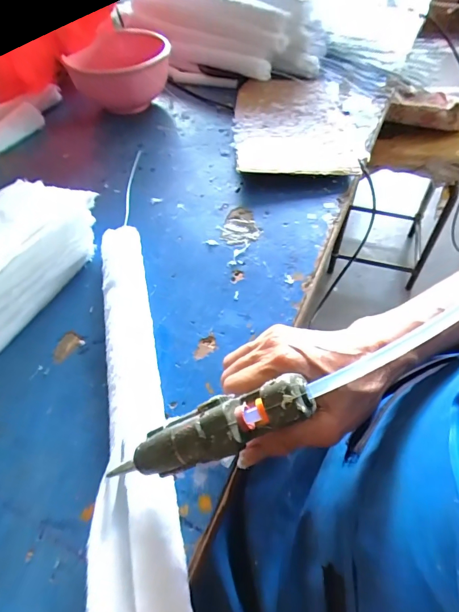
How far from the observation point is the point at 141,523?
0.224 m

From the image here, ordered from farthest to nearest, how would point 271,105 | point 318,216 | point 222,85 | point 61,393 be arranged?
point 222,85 > point 271,105 > point 318,216 > point 61,393

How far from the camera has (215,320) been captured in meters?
0.338

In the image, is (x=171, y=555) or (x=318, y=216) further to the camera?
(x=318, y=216)

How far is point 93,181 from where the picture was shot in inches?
18.74

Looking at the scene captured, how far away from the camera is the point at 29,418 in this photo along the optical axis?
288 mm

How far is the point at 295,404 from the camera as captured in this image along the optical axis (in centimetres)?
18.2

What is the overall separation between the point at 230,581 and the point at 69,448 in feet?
0.627

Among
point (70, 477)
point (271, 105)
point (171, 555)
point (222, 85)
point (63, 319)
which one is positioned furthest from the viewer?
point (222, 85)

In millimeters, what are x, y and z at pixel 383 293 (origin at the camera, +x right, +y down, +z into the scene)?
(510, -41, 1246)

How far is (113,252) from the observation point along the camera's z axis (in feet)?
1.196

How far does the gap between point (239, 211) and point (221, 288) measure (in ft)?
0.377

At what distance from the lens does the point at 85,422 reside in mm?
286

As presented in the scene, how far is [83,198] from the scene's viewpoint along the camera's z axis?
354 mm

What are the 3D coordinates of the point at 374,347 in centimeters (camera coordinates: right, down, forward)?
(9.5, 2.7, 24.7)

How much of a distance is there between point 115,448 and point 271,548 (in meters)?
0.180

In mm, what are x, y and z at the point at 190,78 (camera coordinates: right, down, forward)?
(-66, -382, 629)

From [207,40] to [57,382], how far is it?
1.965 ft

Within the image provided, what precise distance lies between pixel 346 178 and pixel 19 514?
0.449 meters

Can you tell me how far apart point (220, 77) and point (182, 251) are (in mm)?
376

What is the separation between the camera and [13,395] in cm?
29.8

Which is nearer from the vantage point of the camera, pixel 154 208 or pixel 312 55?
pixel 154 208
